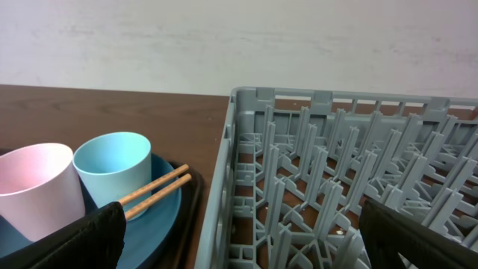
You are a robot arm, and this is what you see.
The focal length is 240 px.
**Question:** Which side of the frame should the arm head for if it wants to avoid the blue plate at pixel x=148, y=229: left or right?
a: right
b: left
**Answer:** a

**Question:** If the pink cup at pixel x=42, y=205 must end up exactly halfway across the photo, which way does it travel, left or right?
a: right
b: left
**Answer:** a

